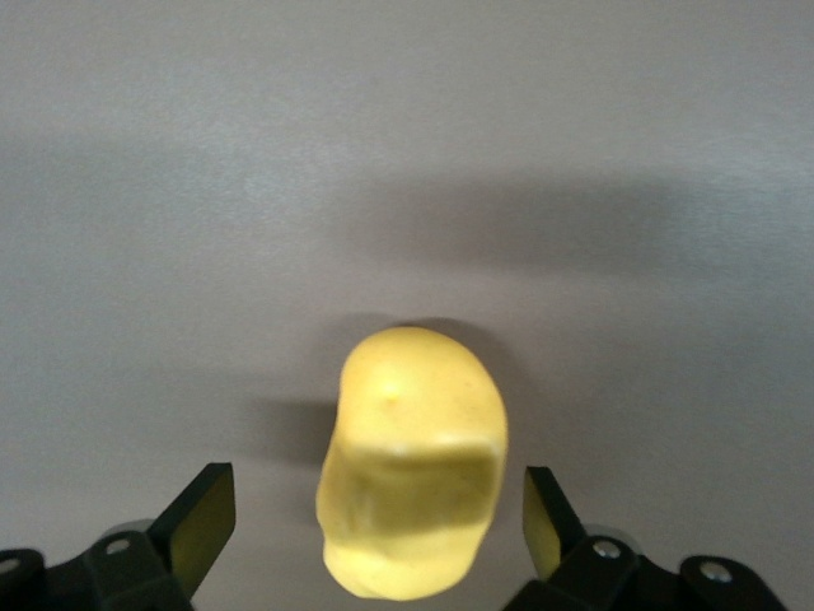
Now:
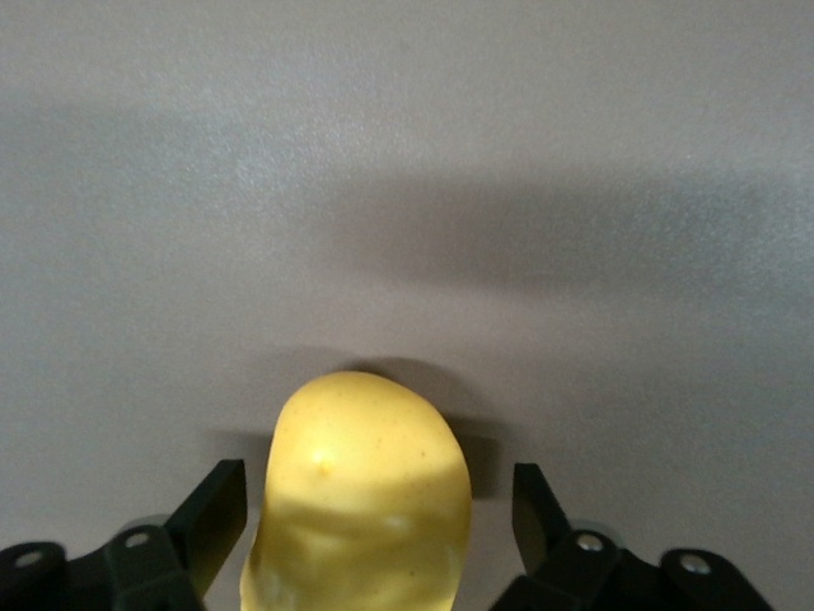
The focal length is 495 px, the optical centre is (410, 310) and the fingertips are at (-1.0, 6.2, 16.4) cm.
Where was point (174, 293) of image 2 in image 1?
[198, 290]
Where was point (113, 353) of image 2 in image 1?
[148, 344]
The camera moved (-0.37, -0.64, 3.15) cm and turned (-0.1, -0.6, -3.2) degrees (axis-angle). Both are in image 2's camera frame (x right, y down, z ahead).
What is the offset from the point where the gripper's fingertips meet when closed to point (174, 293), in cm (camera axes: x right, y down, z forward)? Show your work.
Same point in image 1: (198, 290)
Lens distortion: small
Without the rotation = (198, 290) rotated by (0.1, 0.6, 3.2) degrees = (206, 278)
Disparity in x = 206 − 174 = 32 px
Pixels from centre = 206 − 410 = -204 px
Depth = (focal length × move right − pixels from centre × move ahead) / disparity = (495 × (-0.37) − (-204) × 3.15) / 32 = (-183.15 − (-642.6)) / 32 = 459.45 / 32 = 14.4 cm
Right of the camera = (x − centre x) × depth / focal length = (174 − 410) × 14.4 / 495 = -6.9 cm
Down from the camera = (y − centre y) × depth / focal length = (293 − 310) × 14.4 / 495 = -0.5 cm
From the fingertips = (right, down, depth) − fingertips = (-6.9, -0.5, 14.4) − (-1.0, 6.2, 16.4) = (-5.9, -6.7, -2.0) cm
Would closing now pinch that exact spot? no
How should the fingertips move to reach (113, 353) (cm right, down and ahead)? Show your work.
Same point in image 1: (148, 344)
Lens distortion: small
Without the rotation = (148, 344) rotated by (0.1, 0.6, 3.2) degrees = (153, 328)
Disparity in x = 153 − 113 = 40 px
Pixels from centre = 153 − 410 = -257 px
Depth = (focal length × move right − pixels from centre × move ahead) / disparity = (495 × (-0.37) − (-257) × 3.15) / 40 = (-183.15 − (-809.55)) / 40 = 626.4 / 40 = 15.7 cm
Right of the camera = (x − centre x) × depth / focal length = (113 − 410) × 15.7 / 495 = -9.4 cm
Down from the camera = (y − centre y) × depth / focal length = (353 − 310) × 15.7 / 495 = 1.4 cm
From the fingertips = (right, down, depth) − fingertips = (-9.4, 1.4, 15.7) − (-1.0, 6.2, 16.4) = (-8.4, -4.8, -0.7) cm
Would closing now pinch that exact spot? no
